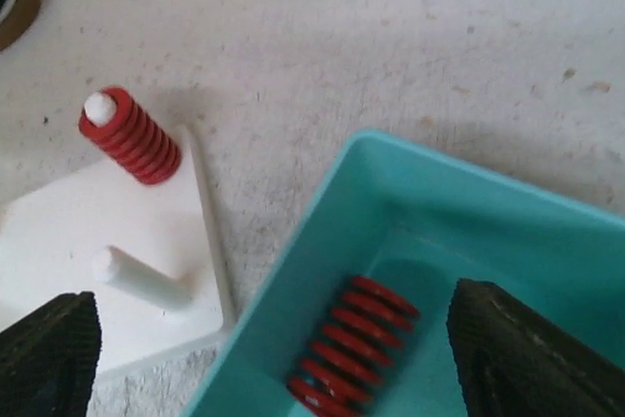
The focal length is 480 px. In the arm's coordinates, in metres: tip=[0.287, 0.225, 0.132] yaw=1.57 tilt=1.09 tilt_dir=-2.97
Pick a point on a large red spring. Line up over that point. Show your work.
Large red spring: pixel (334, 381)
Spot straight below the gripper: (354, 380)
Error right in the image ≈ -0.007 m
Error up in the image ≈ 0.000 m
Image right, in the arm's axes = (cos(yaw), sin(yaw)) = (cos(1.57), sin(1.57)) = (0.001, 1.000)
Image up, in the arm's axes = (-sin(yaw), cos(yaw)) = (-1.000, 0.001)
Move = error right × image right + error up × image up = -0.007 × (0.001, 1.000) + 0.000 × (-1.000, 0.001) = (0.000, -0.007) m
Target = tip + move = (0.287, 0.225) + (0.000, -0.007) = (0.287, 0.218) m
Length of the move = √(0.000² + (-0.007)²) = 0.007 m
Already lined up (within 0.02 m)? 0.007 < 0.02, so yes
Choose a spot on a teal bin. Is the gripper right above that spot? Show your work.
Teal bin: pixel (406, 215)
Spot straight below the gripper: (354, 380)
Error right in the image ≈ 0.027 m
Error up in the image ≈ 0.063 m
Image right, in the arm's axes = (cos(yaw), sin(yaw)) = (cos(1.57), sin(1.57)) = (0.001, 1.000)
Image up, in the arm's axes = (-sin(yaw), cos(yaw)) = (-1.000, 0.001)
Move = error right × image right + error up × image up = 0.027 × (0.001, 1.000) + 0.063 × (-1.000, 0.001) = (-0.063, 0.027) m
Target = tip + move = (0.287, 0.225) + (-0.063, 0.027) = (0.224, 0.252) m
Length of the move = √((-0.063)² + 0.027²) = 0.069 m
Lined up (within 0.02 m)? 0.069 ≥ 0.02, so no
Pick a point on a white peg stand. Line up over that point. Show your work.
White peg stand: pixel (36, 255)
Spot straight below the gripper: (354, 380)
Error right in the image ≈ -0.172 m
Error up in the image ≈ 0.072 m
Image right, in the arm's axes = (cos(yaw), sin(yaw)) = (cos(1.57), sin(1.57)) = (0.001, 1.000)
Image up, in the arm's axes = (-sin(yaw), cos(yaw)) = (-1.000, 0.001)
Move = error right × image right + error up × image up = -0.172 × (0.001, 1.000) + 0.072 × (-1.000, 0.001) = (-0.072, -0.172) m
Target = tip + move = (0.287, 0.225) + (-0.072, -0.172) = (0.215, 0.053) m
Length of the move = √((-0.072)² + (-0.172)²) = 0.186 m
Already lined up (within 0.02 m)? 0.186 ≥ 0.02, so no
